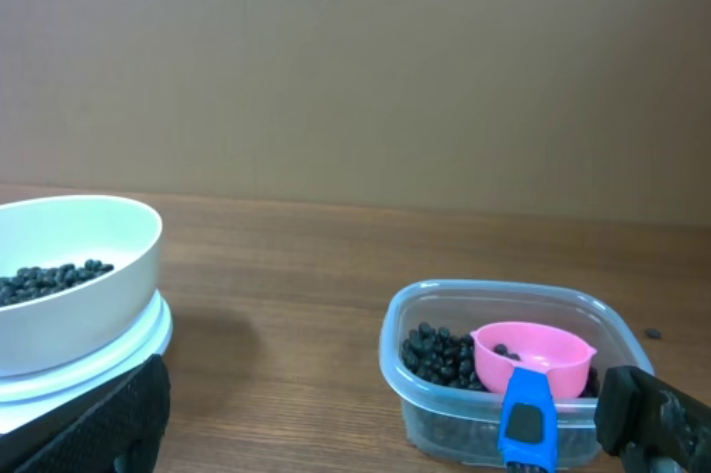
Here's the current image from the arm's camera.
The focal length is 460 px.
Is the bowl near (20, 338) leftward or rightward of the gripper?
left
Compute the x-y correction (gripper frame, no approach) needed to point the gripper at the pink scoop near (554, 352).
right: 113 mm, down: 147 mm
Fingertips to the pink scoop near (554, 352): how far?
259 mm
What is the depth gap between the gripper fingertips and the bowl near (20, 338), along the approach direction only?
132 mm
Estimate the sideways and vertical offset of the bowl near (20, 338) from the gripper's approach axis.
left: 212 mm, down: 97 mm
